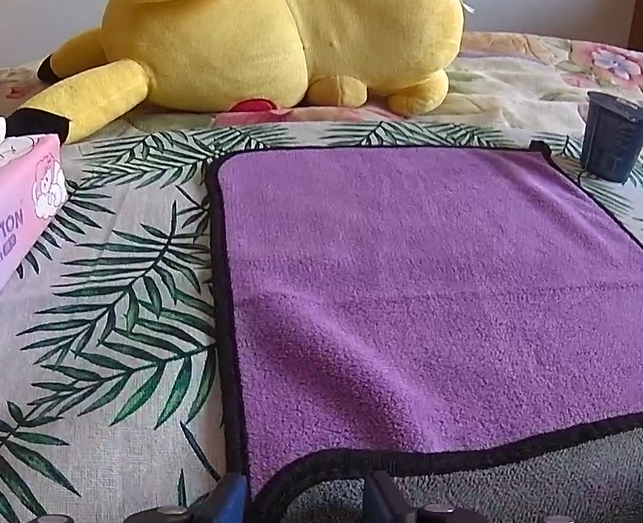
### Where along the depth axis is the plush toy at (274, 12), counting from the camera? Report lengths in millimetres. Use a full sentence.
From the viewpoint of this photo, the plush toy at (274, 12) is 501 millimetres away.

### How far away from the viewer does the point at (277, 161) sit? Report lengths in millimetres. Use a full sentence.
The camera sees the point at (277, 161) at a depth of 387 millimetres.

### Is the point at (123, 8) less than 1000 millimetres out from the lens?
Yes

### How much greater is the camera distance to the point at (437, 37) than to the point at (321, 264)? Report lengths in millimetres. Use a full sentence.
Taking the point at (321, 264) as the reference, the point at (437, 37) is farther away by 258 millimetres.

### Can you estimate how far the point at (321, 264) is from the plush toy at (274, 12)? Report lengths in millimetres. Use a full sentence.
The 3D distance between the plush toy at (274, 12) and the point at (321, 264) comes to 335 millimetres.

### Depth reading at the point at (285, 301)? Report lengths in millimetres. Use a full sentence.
Measured from the camera, the point at (285, 301) is 250 millimetres away.

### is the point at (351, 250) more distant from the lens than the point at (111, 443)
Yes

